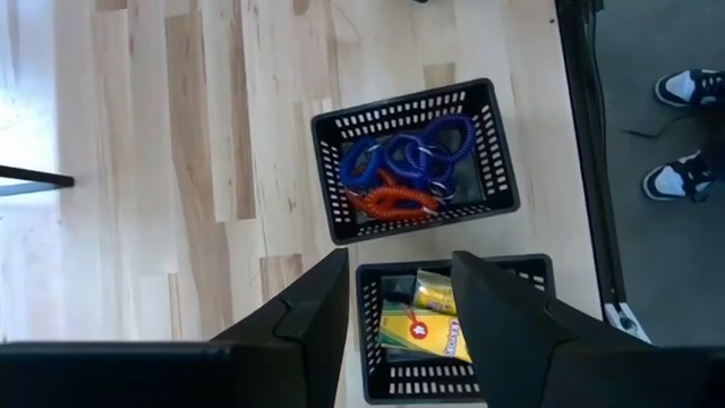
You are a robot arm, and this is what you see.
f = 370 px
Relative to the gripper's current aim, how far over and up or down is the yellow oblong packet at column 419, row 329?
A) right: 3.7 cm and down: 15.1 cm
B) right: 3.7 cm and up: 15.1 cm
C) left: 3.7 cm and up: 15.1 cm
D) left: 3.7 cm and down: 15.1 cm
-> A
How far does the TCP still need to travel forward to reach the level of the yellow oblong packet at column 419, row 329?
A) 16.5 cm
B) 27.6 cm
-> A
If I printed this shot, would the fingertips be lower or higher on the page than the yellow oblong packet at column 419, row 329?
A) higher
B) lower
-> A
